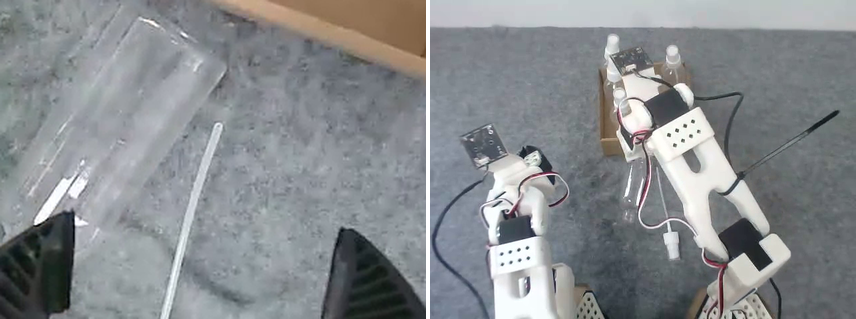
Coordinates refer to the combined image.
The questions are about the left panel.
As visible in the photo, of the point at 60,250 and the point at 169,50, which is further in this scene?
the point at 169,50

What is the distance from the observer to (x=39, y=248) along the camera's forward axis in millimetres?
120

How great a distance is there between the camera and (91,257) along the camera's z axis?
254 millimetres

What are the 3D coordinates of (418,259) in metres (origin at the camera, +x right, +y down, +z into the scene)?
(0.079, 0.038, 0.260)

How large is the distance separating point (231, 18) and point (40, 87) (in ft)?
0.253

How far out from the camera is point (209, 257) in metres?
0.256

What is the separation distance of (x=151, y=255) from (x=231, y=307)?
0.039 meters

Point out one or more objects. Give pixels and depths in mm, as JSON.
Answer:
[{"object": "bare bottle", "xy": [112, 125], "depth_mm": 241}]

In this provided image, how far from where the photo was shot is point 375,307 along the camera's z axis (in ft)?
0.360

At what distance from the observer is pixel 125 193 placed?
248mm

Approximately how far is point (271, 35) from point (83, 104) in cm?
7.6

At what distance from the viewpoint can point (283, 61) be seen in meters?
0.238

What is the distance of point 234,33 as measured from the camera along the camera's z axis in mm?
235

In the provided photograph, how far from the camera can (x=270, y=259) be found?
0.258 metres

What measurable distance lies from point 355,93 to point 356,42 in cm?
6.0

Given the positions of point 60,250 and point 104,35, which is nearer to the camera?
point 60,250

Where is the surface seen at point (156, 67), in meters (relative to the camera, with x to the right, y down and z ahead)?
(-0.021, -0.035, 0.236)
